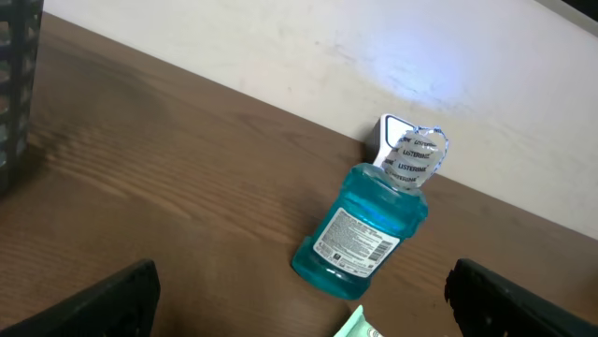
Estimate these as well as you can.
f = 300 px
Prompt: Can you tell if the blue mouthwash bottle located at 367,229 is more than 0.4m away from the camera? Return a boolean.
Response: False

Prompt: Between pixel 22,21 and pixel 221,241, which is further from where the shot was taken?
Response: Pixel 221,241.

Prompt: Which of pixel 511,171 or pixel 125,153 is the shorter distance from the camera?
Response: Pixel 125,153.

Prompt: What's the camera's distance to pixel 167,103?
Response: 0.455m.

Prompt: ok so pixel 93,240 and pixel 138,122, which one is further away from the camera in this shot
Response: Pixel 138,122.

